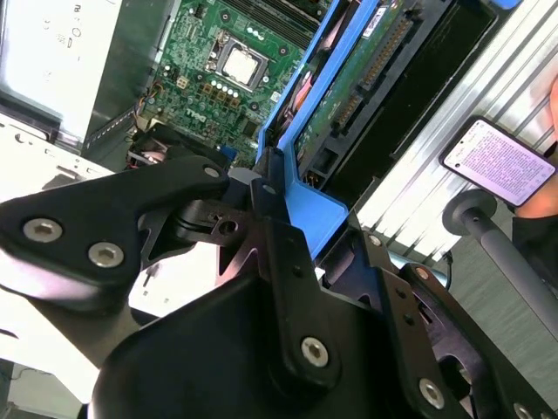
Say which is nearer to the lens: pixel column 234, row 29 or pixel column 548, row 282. pixel column 234, row 29
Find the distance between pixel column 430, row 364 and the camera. approximately 0.077m
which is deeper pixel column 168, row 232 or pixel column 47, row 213 pixel column 168, row 232
